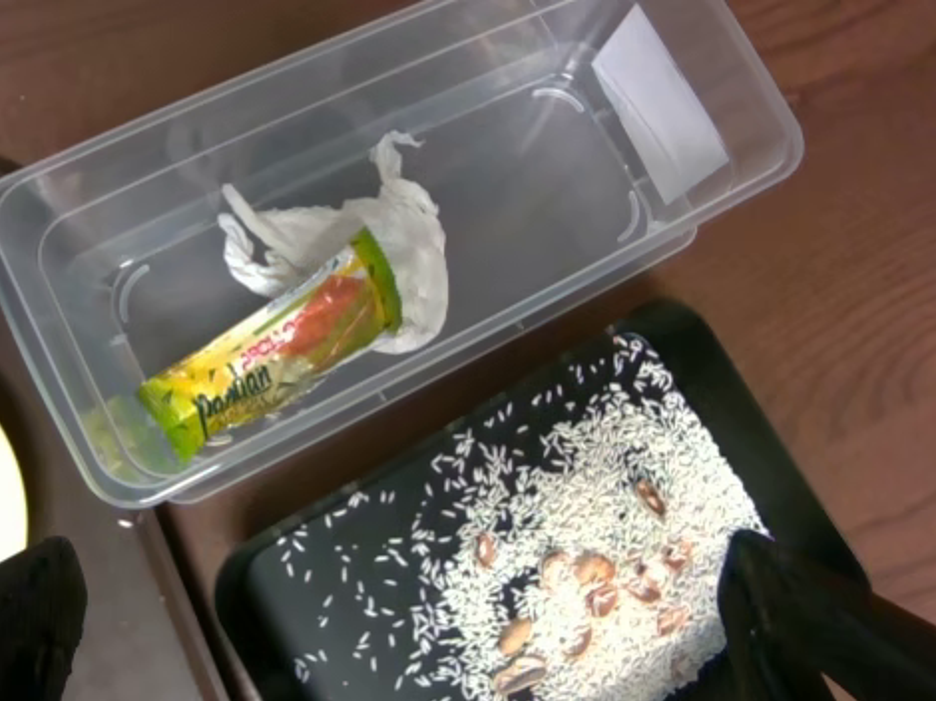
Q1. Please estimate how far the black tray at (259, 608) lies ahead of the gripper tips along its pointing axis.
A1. 16.3 cm

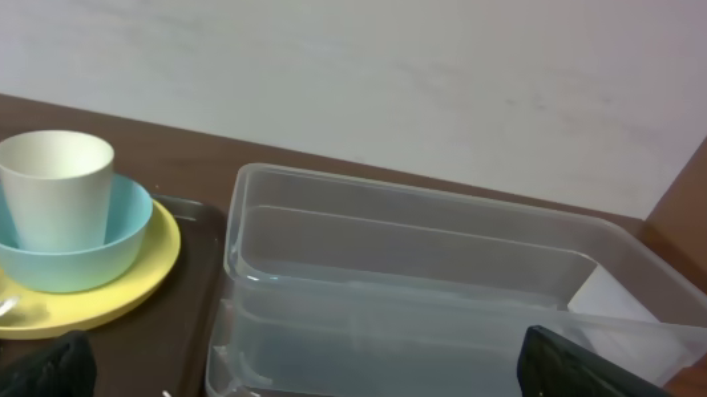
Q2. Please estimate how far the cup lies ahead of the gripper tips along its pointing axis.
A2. 22.8 cm

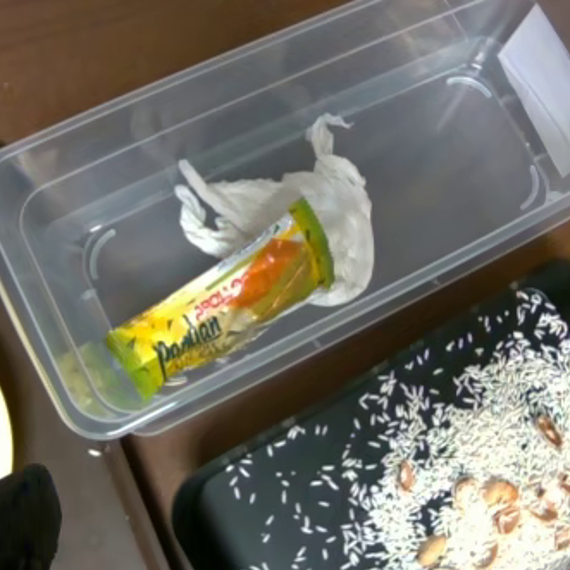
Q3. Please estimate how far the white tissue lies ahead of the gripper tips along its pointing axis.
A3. 24.3 cm

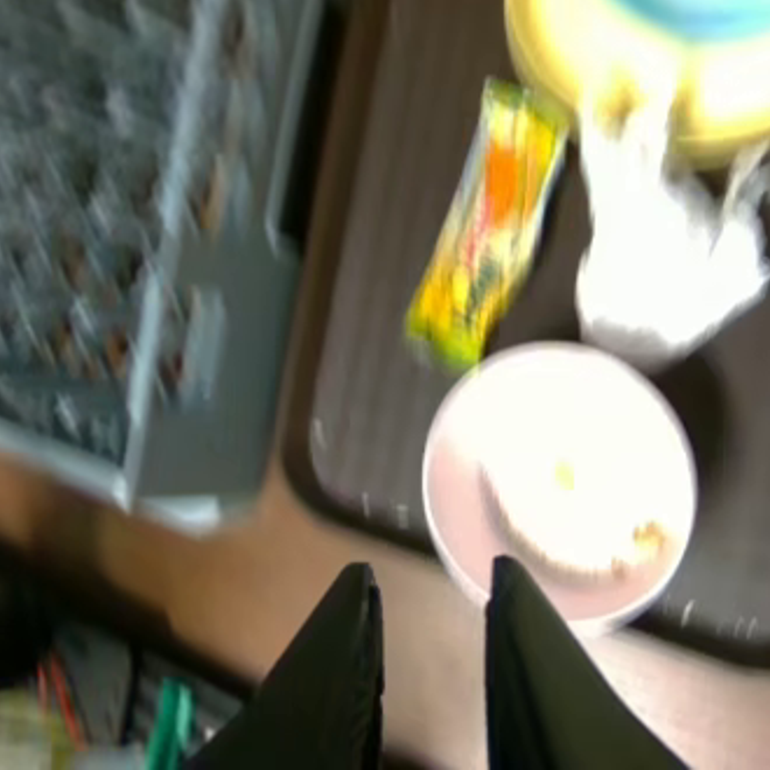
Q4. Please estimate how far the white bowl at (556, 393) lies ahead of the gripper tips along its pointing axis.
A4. 24.0 cm

